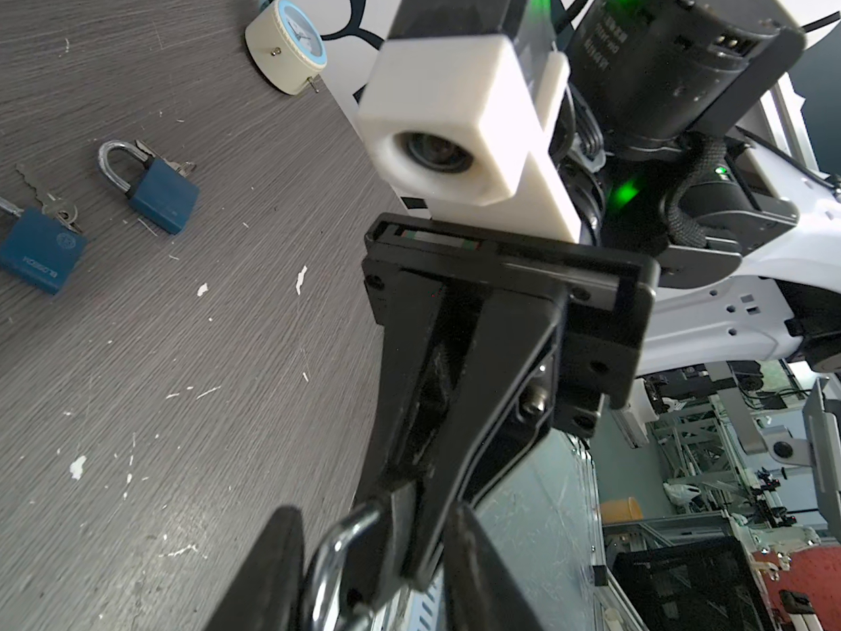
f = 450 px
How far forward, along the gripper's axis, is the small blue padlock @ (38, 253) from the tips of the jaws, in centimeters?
17cm
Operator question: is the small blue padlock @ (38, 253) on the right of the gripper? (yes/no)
no
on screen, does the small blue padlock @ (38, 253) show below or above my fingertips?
above
